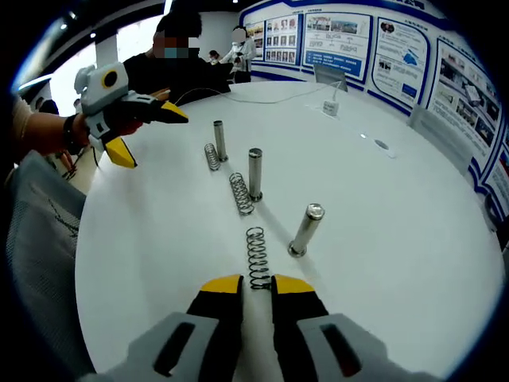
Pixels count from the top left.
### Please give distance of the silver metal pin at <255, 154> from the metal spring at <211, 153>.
11.9 centimeters

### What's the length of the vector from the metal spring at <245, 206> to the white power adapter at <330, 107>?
Looks like 37.2 centimeters.

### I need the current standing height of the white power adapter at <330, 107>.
It stands 4.1 centimeters high.

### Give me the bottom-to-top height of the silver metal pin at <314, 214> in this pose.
It's 5.9 centimeters tall.

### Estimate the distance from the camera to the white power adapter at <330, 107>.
Roughly 36.7 centimeters.

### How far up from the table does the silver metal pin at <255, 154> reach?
It's 5.8 centimeters tall.

